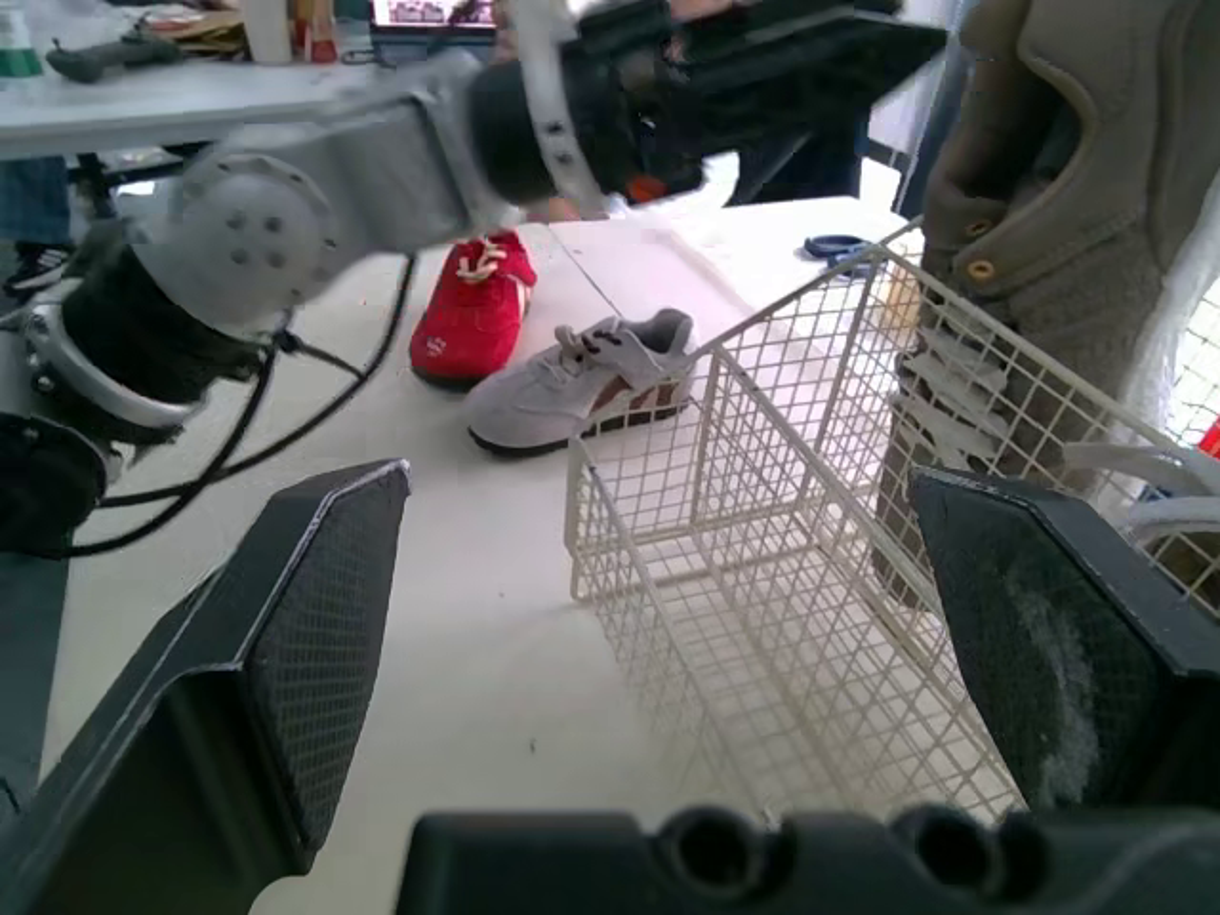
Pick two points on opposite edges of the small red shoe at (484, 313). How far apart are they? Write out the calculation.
True span ≈ 6.8 cm
Edges: (436, 291), (519, 329)
Span in pixels = √((519 - 436)² + (329 - 291)²) = 91 px
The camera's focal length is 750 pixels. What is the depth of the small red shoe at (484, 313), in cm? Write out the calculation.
Distance = focal length × true span / span in pixels = 750 × 6.8 / 91 = 56.0 cm
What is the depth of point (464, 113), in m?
0.228
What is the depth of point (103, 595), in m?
0.360
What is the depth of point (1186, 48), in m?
0.202
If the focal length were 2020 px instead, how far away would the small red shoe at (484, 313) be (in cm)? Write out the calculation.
Distance = focal length × true span / span in pixels = 2020 × 6.8 / 91 = 150.9 cm
